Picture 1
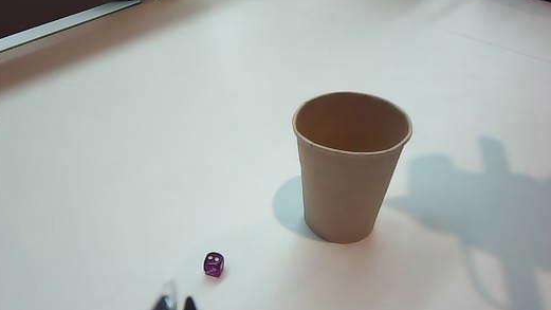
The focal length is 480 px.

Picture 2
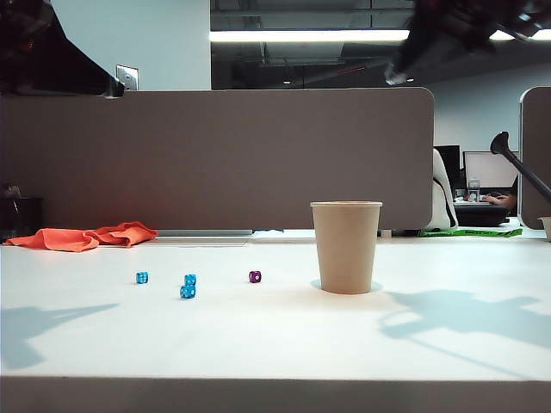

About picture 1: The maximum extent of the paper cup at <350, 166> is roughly 10.8 cm.
